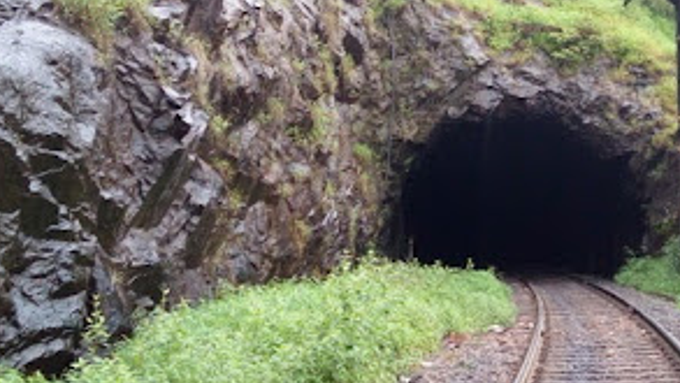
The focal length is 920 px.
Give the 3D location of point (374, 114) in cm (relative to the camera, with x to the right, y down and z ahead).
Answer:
(74, -158, 1913)

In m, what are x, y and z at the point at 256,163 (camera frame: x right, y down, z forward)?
(-1.05, -0.36, 12.27)

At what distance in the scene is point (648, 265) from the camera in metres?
22.1

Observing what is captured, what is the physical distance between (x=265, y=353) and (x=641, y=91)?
17.6 metres

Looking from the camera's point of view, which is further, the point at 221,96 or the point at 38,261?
the point at 221,96

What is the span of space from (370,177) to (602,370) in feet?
32.2

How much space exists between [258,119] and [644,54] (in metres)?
14.1

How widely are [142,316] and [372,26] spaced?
11.2m

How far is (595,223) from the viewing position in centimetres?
2964

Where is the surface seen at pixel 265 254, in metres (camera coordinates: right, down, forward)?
(-0.95, 0.82, 12.54)

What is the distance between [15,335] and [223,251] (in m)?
3.99

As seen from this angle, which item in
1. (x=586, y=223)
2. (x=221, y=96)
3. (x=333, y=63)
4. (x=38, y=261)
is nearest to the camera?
(x=38, y=261)

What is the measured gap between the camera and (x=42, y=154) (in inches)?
316

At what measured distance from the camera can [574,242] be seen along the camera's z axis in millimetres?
32838

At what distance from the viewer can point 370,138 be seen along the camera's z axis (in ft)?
61.9

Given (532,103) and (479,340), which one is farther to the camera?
(532,103)

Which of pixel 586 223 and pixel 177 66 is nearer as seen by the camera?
pixel 177 66

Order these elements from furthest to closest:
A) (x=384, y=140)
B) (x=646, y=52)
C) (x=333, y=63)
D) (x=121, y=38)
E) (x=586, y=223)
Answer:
(x=586, y=223) > (x=646, y=52) > (x=384, y=140) > (x=333, y=63) > (x=121, y=38)

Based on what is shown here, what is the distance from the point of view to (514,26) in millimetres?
22236

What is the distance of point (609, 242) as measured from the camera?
2796 centimetres

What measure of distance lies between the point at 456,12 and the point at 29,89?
49.1ft

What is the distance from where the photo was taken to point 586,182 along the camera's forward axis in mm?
29277

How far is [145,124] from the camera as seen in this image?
9.79m
